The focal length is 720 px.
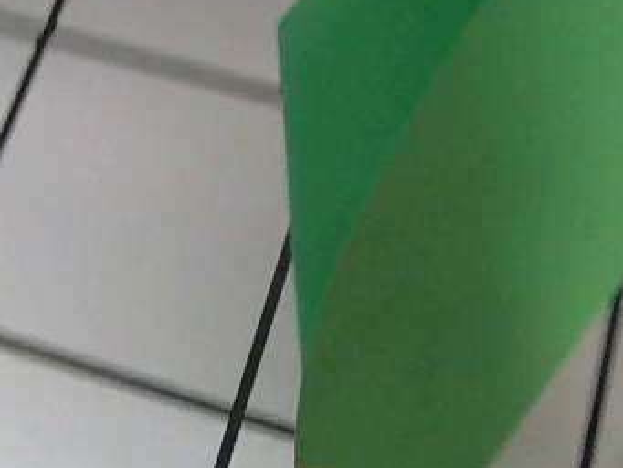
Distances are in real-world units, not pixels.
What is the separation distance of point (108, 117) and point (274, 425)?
0.366 feet

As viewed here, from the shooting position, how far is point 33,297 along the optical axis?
21.7 centimetres

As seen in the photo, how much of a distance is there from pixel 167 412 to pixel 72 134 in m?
0.095

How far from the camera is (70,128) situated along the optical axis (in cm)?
23.2

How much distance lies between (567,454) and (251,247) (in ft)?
0.362

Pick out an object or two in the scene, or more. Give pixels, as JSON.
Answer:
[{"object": "folded green paper", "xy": [516, 170]}]

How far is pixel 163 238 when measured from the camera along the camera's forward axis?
223 mm

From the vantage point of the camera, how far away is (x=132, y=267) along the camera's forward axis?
8.68 inches

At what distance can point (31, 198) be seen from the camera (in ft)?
0.741

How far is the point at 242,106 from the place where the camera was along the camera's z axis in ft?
0.772

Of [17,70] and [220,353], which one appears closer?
[220,353]

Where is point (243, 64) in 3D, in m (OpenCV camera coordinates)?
(-0.023, -0.056, 0.239)

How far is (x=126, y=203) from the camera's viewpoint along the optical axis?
22.6 cm

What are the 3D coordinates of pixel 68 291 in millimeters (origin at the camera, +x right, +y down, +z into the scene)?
(-75, 18, 218)

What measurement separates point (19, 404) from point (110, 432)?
29 millimetres

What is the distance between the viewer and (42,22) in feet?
0.794
